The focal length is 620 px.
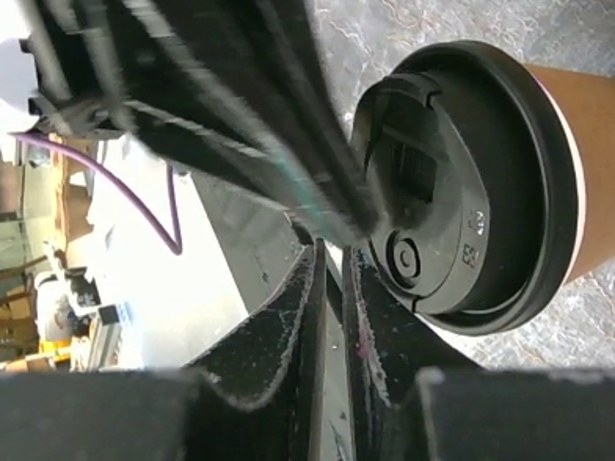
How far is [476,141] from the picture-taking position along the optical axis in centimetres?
15.3

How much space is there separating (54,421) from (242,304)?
0.232 feet

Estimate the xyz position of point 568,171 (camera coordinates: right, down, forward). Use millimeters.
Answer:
(66, -15, 151)

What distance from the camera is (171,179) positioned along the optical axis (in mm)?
641

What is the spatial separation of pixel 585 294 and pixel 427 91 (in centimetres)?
14.3

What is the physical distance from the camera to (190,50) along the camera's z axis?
14.3 centimetres

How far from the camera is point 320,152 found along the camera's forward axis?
0.173 meters

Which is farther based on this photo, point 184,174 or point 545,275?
point 184,174

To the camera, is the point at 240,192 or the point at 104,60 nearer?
the point at 104,60

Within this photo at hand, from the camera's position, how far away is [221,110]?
0.523 feet

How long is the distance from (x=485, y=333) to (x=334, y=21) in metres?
0.263

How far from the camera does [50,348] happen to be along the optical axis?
386.2 centimetres

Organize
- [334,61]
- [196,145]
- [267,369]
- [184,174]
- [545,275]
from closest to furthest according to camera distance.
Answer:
[267,369], [545,275], [196,145], [334,61], [184,174]

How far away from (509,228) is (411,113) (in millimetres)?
42

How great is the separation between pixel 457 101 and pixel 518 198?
0.100 ft

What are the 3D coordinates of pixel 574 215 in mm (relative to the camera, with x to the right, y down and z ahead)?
(68, -4, 152)

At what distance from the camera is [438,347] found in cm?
8.7

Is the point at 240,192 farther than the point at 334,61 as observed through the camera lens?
No

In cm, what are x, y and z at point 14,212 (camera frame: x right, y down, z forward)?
(-253.1, -16.4, 544.6)

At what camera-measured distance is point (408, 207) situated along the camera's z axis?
7.18 inches

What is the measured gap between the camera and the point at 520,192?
15.3 cm

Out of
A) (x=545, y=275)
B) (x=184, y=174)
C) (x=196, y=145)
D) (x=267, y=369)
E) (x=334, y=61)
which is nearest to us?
(x=267, y=369)

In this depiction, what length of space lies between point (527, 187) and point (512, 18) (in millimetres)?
144
